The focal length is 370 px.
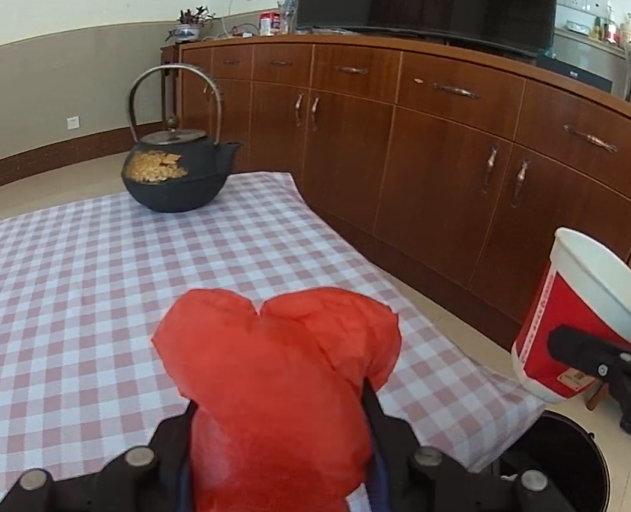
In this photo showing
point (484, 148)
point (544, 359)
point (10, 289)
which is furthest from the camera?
point (484, 148)

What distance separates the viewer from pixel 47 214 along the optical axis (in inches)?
17.17

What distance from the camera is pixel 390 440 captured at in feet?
0.261

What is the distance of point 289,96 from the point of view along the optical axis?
1.337 meters

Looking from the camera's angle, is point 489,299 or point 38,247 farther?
point 489,299

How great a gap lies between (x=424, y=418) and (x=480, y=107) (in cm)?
86.6

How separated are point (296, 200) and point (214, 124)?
150.5 centimetres

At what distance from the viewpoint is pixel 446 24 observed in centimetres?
103.2

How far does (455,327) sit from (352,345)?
102.2cm

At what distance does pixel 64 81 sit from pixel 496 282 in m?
2.625

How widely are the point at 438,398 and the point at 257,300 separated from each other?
0.169 metres

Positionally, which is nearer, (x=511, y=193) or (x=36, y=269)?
(x=36, y=269)

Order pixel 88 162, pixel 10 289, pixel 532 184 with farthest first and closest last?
pixel 88 162
pixel 532 184
pixel 10 289

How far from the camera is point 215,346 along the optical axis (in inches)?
3.50

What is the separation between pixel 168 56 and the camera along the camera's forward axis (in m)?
2.049

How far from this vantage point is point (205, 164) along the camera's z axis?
1.383ft

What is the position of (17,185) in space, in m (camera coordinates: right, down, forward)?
(-1.922, -0.530, 1.790)

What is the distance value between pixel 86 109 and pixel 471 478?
8.991ft

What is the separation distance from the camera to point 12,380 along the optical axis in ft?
0.632

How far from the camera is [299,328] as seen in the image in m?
0.109

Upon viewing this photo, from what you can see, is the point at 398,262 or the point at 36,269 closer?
the point at 36,269

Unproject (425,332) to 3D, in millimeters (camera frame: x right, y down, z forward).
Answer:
(93, 62, 292)

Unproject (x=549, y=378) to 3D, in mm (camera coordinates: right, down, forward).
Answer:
(127, 61, 159)
